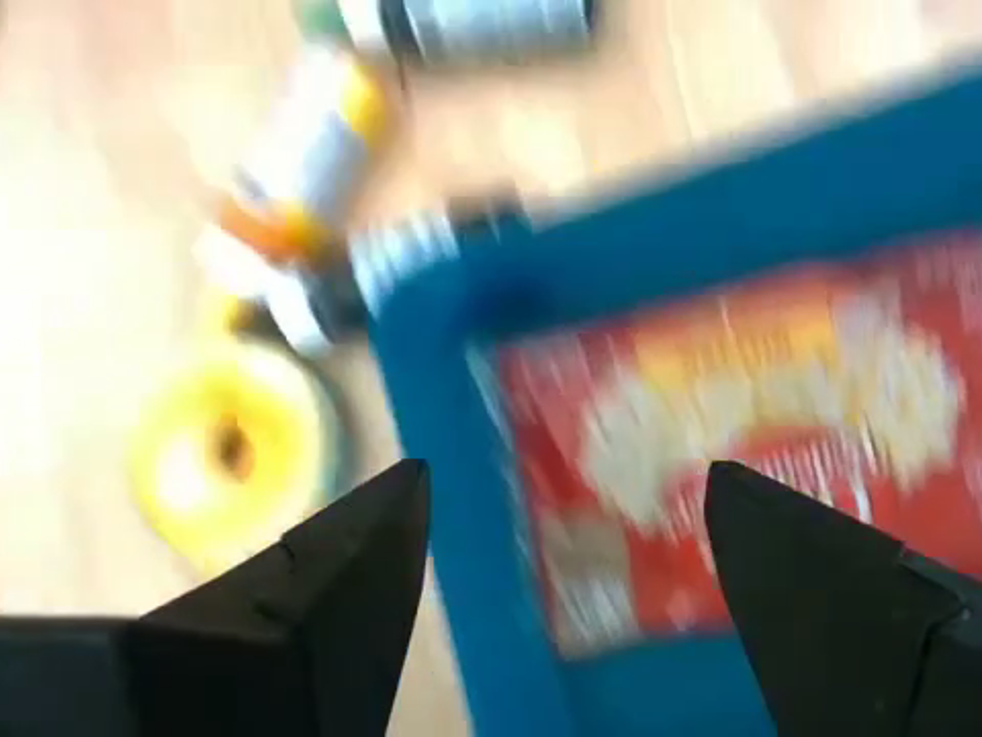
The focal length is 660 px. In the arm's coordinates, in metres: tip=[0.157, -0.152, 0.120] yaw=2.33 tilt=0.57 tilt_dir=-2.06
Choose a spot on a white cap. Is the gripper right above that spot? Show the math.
White cap: at (287, 289)
Where the gripper would land: (607, 495)
Error right in the image ~ -0.119 m
Error up in the image ~ 0.077 m
Image right, in the arm's axes = (cos(yaw), sin(yaw)) = (cos(2.33), sin(2.33)) = (-0.688, 0.725)
Image up, in the arm's axes = (-sin(yaw), cos(yaw)) = (-0.725, -0.688)
Move = error right * image right + error up * image up = -0.119 * (-0.688, 0.725) + 0.077 * (-0.725, -0.688) = (0.026, -0.139) m
Goal = tip + move = (0.157, -0.152) + (0.026, -0.139) = (0.183, -0.291) m
Length of the move = sqrt(0.026**2 + (-0.139)**2) = 0.141 m
Lined up (within 0.02 m)? 0.141 >= 0.02, so no
